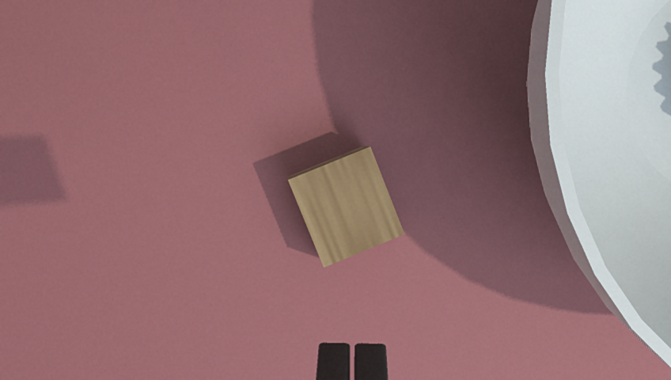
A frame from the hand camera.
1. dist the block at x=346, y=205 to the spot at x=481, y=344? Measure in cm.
6.7
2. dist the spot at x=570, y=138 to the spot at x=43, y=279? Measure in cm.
16.3
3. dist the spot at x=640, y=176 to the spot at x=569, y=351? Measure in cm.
6.1
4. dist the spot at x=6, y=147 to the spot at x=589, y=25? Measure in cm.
17.7
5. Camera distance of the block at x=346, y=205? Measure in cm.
18.5
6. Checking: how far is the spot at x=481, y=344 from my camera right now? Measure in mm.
207
